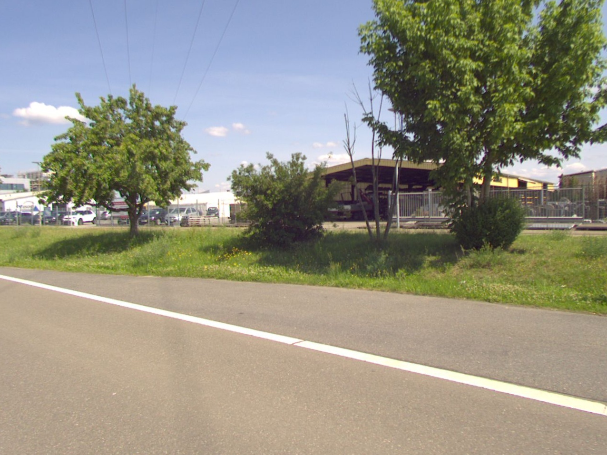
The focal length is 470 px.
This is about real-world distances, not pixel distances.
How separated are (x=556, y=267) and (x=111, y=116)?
1569 cm

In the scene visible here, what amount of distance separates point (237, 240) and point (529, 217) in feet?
30.8

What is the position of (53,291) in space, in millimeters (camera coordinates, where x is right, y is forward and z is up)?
(-5352, 10273, -1339)

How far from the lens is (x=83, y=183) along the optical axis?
16.5 m

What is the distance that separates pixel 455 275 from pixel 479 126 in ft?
11.1

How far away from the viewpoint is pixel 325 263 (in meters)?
12.4

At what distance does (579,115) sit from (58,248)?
64.0 ft

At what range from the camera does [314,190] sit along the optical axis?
14.2 m

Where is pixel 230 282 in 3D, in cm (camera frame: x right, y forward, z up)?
(-175, 1150, -128)

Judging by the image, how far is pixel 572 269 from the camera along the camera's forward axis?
9.20m

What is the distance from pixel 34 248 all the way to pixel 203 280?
1341cm

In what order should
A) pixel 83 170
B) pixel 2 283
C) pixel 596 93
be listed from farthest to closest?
pixel 83 170 → pixel 2 283 → pixel 596 93

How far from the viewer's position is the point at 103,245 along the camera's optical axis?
61.7 feet

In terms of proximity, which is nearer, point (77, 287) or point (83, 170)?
point (77, 287)

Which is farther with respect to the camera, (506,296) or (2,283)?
(2,283)

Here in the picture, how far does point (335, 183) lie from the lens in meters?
15.5

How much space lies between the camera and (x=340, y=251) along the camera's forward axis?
1315 cm

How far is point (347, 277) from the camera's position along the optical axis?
10.7 metres

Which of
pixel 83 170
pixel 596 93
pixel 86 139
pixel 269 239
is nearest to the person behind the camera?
pixel 596 93

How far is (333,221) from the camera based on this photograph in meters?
14.8

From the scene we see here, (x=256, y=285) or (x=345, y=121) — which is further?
(x=345, y=121)

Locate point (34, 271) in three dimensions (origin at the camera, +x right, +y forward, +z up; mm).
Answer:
(-8315, 14827, -1320)

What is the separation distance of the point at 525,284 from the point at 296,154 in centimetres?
773
